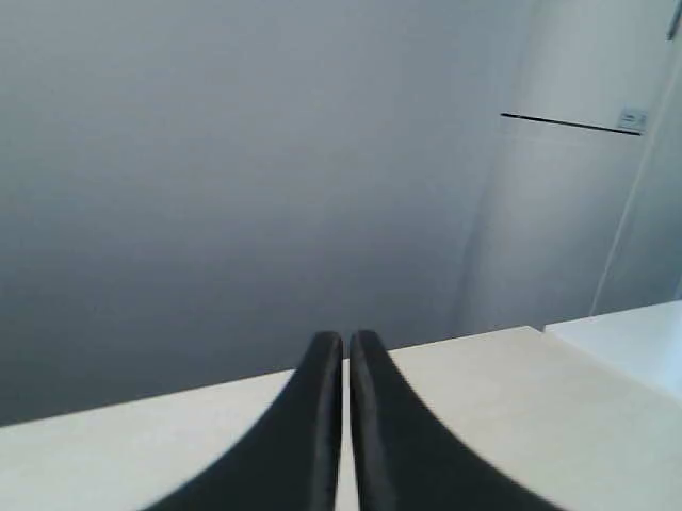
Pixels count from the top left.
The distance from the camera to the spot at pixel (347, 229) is 113 cm.
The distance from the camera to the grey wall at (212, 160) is 91 cm.
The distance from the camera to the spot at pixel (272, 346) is 113 cm.
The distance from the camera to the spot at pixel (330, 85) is 99 cm.
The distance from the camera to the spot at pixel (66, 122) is 78 cm.
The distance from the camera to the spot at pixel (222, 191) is 94 cm.
